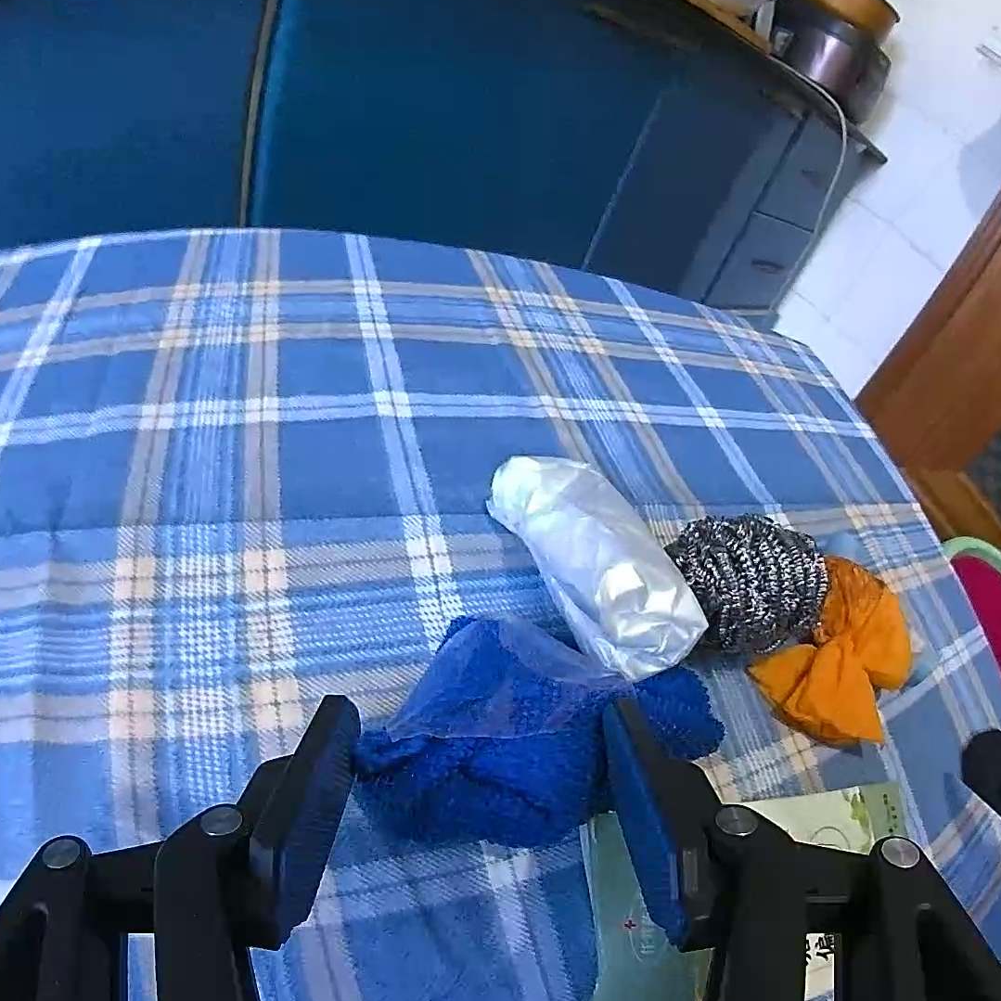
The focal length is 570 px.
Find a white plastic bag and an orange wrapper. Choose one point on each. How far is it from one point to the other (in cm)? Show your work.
White plastic bag: at (596, 563), depth ≈ 13.3 cm
Orange wrapper: at (842, 670), depth ≈ 16.2 cm
Offset across the image ≈ 10.0 cm
Depth offset = 16.2 - 13.3 = 2.9 cm
Straight-line distance = √(offset across the image² + depth offset²) = √(10.0² + 2.9²) = 10.4 cm
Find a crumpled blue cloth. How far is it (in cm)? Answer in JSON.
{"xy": [527, 763], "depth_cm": 11.0}
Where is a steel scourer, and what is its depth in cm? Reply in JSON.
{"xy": [750, 582], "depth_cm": 14.6}
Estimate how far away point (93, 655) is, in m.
0.121
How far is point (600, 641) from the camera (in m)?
0.132
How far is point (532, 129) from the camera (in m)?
0.474
